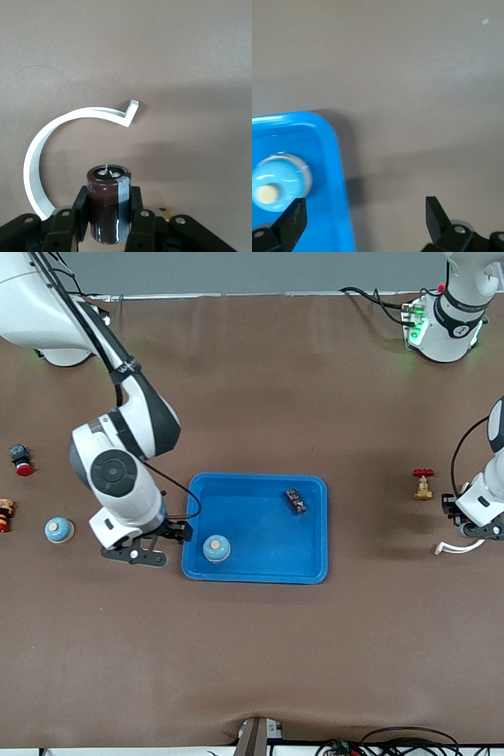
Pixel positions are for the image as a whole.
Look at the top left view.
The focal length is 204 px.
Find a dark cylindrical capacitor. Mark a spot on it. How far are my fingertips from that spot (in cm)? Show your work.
Where the fingertips would meet: pixel (110, 205), depth ≈ 16.4 cm
Dark cylindrical capacitor: pixel (107, 202), depth ≈ 13.1 cm
Forward = object depth - fingertip depth = 13.1 - 16.4 = -3.3 cm
Right of the fingertips ≈ 0.0 cm
Down from the fingertips ≈ -1.4 cm
Total distance = sqrt(forward^2 + right^2 + down^2) = sqrt((-3.3)^2 + 0.0^2 + (-1.4)^2) = 3.6 cm
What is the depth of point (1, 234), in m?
0.098
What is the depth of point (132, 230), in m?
0.101
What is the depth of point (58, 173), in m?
0.252
